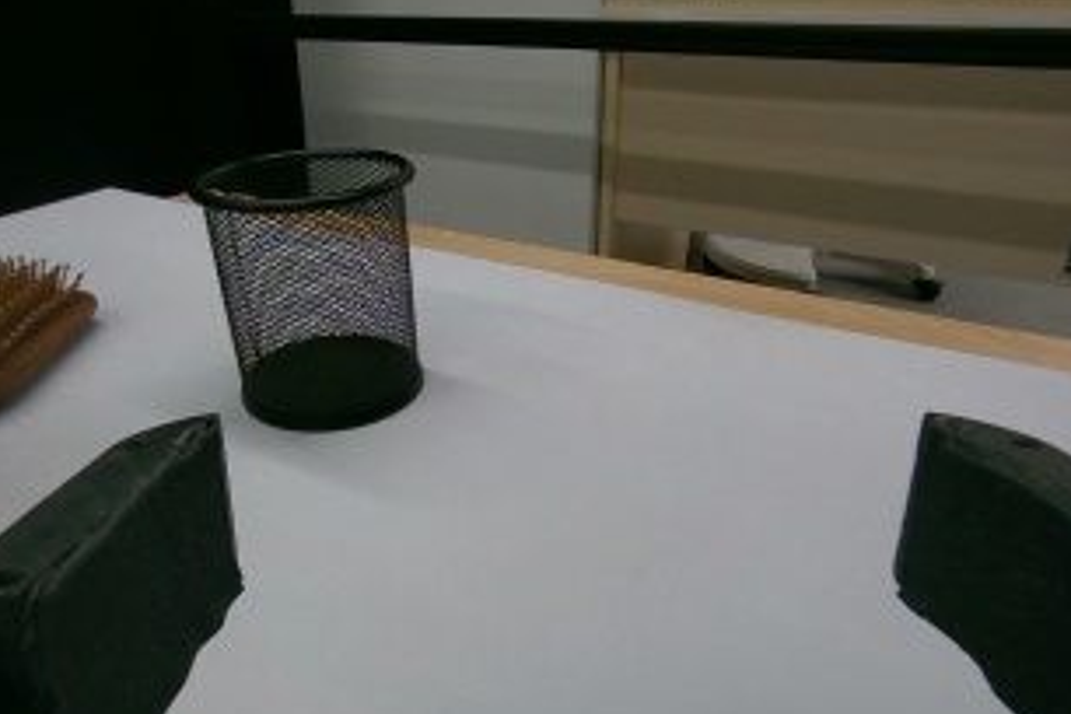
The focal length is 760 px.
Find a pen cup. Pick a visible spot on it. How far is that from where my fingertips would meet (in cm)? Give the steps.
Where the fingertips would meet: at (558, 456), depth ~ 11.2 cm
Pen cup: at (306, 215), depth ~ 28.0 cm
Forward = object depth - fingertip depth = 28.0 - 11.2 = 16.8 cm
Right of the fingertips ~ -7.9 cm
Down from the fingertips ~ -7.7 cm
Total distance = sqrt(forward**2 + right**2 + down**2) = sqrt(16.8**2 + (-7.9)**2 + (-7.7)**2) = 20.1 cm
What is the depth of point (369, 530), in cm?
26.6
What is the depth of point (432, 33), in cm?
121.9
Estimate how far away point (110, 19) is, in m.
1.42
